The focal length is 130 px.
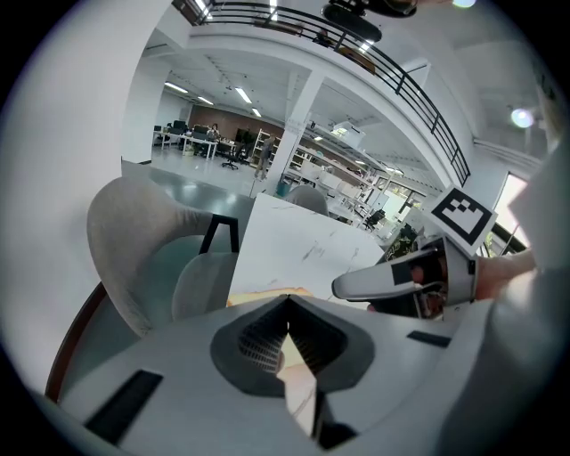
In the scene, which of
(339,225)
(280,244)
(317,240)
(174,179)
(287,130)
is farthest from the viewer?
(174,179)

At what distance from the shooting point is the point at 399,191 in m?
4.699

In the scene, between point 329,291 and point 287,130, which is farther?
point 287,130

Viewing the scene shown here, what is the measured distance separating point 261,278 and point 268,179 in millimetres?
2134

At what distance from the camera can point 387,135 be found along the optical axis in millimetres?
2462

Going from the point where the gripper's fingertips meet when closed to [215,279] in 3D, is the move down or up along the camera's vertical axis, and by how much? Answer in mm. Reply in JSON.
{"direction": "down", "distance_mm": 151}

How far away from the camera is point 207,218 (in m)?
0.508

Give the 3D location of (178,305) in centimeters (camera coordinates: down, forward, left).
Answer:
(26.9, 36.4, 37.9)

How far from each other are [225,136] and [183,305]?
693.1 centimetres

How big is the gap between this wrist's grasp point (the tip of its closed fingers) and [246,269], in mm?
156

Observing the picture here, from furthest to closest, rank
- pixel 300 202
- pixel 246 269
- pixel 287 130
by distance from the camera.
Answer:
pixel 287 130
pixel 300 202
pixel 246 269

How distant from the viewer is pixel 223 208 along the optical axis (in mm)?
1934

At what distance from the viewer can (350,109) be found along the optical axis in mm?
2287

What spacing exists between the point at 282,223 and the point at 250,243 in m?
0.173

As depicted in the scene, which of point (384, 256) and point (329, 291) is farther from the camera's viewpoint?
point (384, 256)

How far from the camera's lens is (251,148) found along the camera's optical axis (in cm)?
534.4

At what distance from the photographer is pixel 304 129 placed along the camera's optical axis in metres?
1.794

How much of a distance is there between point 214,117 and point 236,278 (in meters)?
7.425

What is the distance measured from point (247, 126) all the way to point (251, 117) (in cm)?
47.0

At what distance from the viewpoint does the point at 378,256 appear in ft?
1.838

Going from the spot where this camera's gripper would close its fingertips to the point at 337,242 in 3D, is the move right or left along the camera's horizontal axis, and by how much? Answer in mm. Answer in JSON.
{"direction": "right", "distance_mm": 194}

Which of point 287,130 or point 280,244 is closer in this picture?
point 280,244

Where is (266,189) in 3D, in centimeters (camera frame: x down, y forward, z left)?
(-67.6, 222.5, 32.6)

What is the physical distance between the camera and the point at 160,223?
1.139 ft

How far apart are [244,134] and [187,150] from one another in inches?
96.79

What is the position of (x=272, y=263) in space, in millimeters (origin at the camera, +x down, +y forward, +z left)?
(73, 281, 28)

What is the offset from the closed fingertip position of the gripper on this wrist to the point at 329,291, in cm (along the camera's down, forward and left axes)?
(8.5, 16.3, -8.9)
